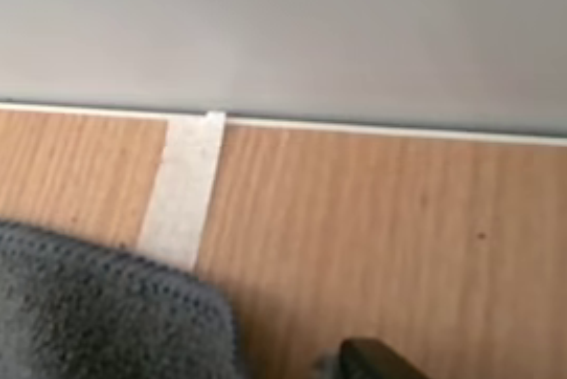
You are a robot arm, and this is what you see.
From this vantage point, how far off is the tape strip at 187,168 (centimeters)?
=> 14.7 centimeters
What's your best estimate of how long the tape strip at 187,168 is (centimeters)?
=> 2.7 centimeters
